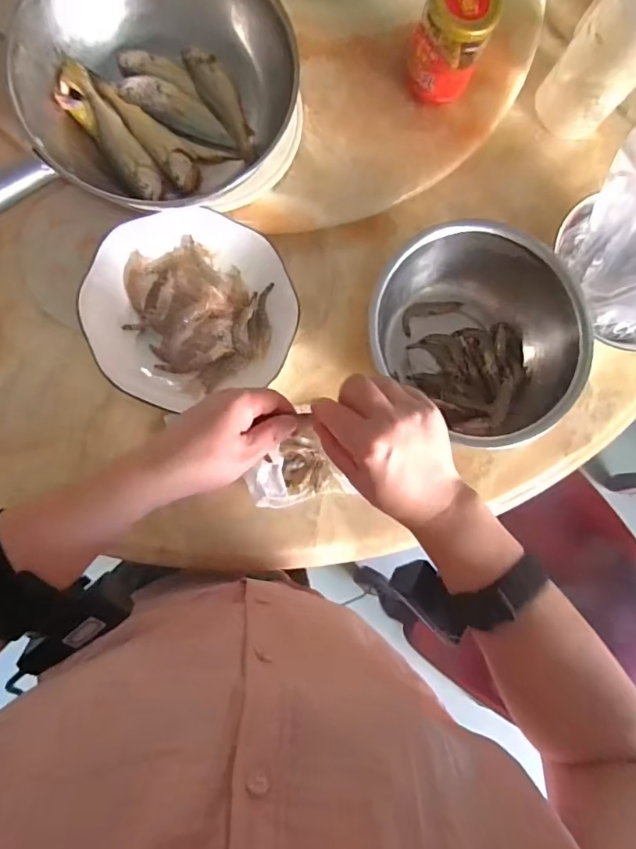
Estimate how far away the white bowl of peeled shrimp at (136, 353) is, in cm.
47.1
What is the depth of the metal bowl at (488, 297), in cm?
48.0
